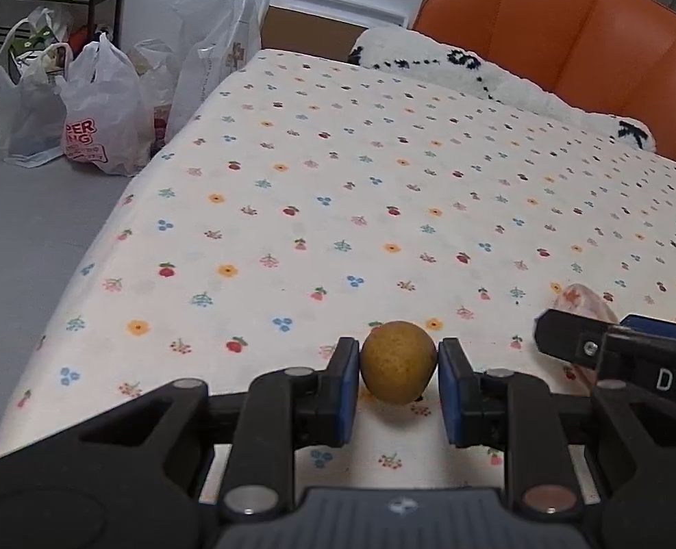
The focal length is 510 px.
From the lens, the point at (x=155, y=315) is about 19cm away.
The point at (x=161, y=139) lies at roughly 147cm from the camera.
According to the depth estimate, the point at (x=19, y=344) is 98cm from the camera.
